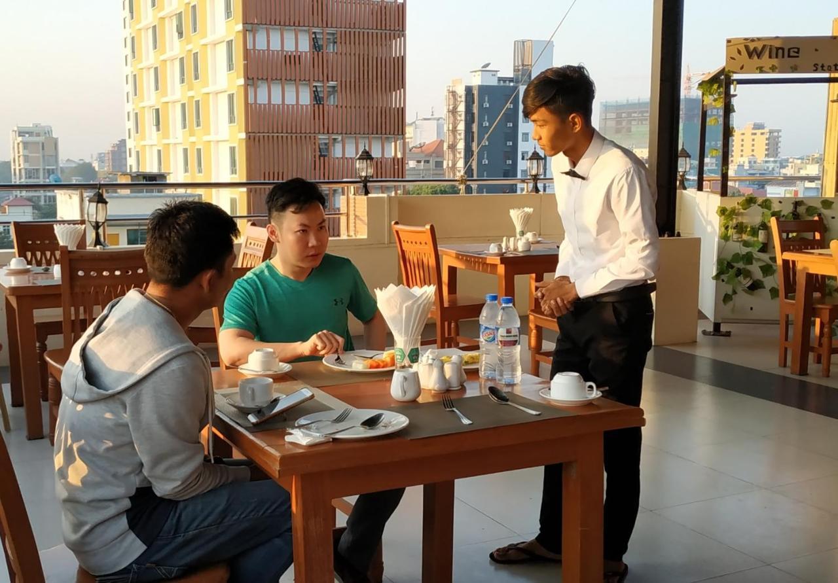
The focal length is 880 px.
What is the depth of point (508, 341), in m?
2.12
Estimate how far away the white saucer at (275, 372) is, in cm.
218.9
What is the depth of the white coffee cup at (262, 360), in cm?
218.8
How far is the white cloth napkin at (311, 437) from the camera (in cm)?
160.4
